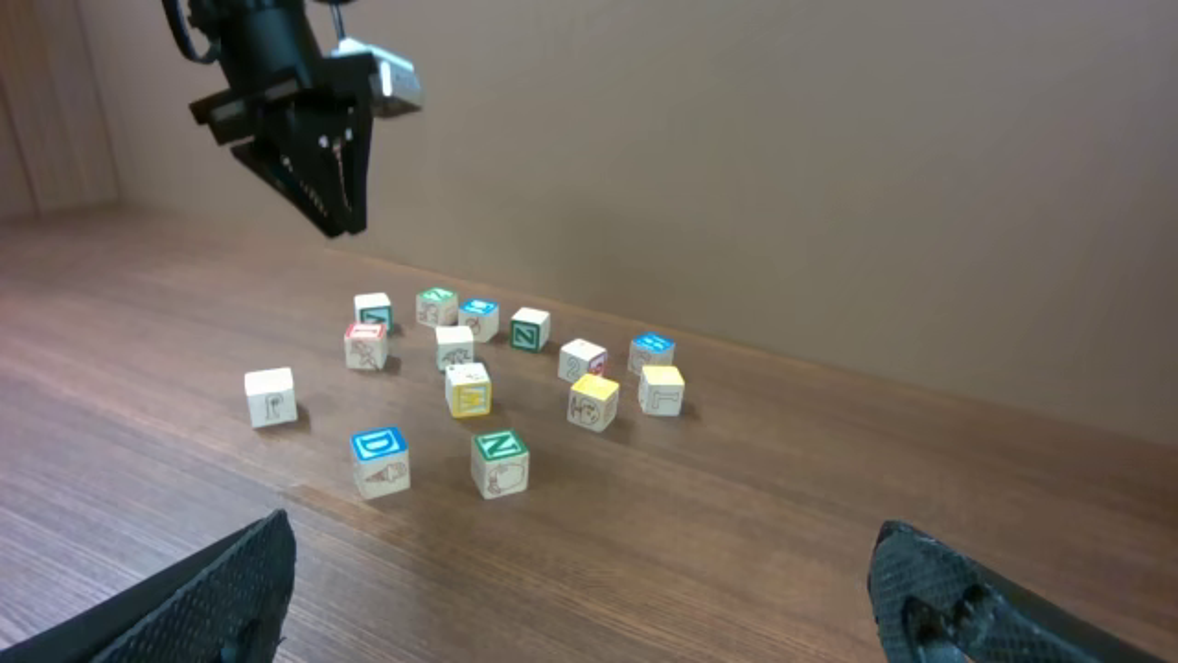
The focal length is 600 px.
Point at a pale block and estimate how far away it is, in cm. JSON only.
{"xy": [267, 383], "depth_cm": 42.4}
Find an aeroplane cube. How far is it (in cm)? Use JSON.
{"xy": [501, 453], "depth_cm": 37.3}
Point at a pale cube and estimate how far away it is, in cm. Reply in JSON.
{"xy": [595, 389], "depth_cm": 45.9}
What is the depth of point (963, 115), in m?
0.486
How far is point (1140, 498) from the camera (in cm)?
43.9
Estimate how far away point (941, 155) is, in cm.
50.2
